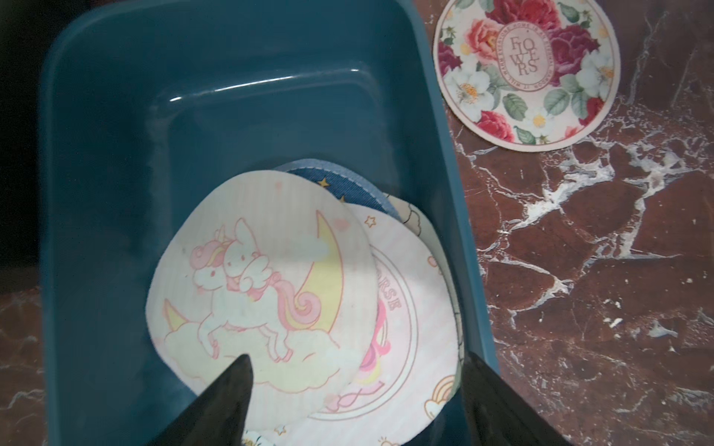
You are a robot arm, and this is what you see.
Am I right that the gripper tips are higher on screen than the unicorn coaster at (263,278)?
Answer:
No.
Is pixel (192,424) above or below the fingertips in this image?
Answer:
Below.
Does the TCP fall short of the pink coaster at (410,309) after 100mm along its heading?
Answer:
No.
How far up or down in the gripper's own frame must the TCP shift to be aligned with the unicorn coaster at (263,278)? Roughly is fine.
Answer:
34mm down.
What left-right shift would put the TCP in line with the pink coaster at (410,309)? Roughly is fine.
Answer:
39mm to the right.
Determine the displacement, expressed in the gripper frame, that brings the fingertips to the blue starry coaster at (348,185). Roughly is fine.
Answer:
6mm to the left, 20mm up, 134mm forward.
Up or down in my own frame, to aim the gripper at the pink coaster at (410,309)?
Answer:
Down.
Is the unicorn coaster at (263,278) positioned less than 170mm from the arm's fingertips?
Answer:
Yes.
